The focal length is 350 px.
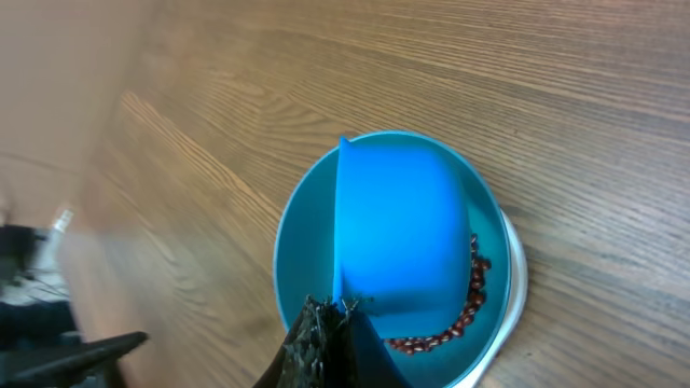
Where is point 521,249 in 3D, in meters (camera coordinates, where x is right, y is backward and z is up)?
(0.127, -0.246, -0.041)

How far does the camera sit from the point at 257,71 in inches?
19.81

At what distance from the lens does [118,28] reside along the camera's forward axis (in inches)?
28.31

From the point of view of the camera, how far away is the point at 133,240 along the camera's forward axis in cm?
60.9

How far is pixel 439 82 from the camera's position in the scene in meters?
0.333

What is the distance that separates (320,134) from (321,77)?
76mm

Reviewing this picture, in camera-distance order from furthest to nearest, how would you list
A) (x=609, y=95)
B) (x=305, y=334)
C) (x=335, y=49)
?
(x=335, y=49), (x=609, y=95), (x=305, y=334)

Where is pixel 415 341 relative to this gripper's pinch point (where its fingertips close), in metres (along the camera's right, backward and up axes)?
(0.052, -0.149, -0.069)

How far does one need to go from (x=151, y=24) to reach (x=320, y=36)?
20.59 inches

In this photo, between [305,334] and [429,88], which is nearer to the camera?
[305,334]

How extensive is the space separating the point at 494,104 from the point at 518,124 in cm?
2.8

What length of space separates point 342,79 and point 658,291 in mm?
334

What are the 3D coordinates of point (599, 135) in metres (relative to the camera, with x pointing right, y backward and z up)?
(0.186, -0.250, 0.041)

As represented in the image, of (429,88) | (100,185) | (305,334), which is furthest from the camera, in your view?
(100,185)

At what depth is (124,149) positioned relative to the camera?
2.345 ft

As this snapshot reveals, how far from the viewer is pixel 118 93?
0.776m

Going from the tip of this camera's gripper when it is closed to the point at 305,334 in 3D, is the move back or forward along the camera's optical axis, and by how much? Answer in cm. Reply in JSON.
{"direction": "back", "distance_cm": 2.3}

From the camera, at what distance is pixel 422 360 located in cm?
23.3

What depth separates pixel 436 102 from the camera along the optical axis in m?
0.330

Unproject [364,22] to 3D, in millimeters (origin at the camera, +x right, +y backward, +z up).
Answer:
(27, -404, 197)

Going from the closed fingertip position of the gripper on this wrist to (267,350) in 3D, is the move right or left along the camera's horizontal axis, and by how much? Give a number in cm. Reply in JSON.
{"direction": "left", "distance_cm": 8.1}

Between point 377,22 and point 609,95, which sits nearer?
point 609,95

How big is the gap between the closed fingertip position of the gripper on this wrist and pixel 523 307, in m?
0.201

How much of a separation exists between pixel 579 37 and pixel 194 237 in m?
0.500

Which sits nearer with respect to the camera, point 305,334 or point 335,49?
point 305,334

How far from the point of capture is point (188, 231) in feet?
1.701

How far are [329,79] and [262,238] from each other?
0.681 feet
